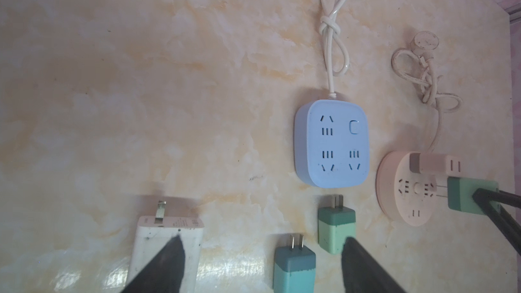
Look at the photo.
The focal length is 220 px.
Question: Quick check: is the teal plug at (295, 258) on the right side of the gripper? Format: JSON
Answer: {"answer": true}

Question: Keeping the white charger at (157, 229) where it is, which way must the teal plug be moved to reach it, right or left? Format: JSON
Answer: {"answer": "left"}

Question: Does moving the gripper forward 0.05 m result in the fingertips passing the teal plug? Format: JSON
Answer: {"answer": false}

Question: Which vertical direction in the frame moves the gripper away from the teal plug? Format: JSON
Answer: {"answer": "up"}

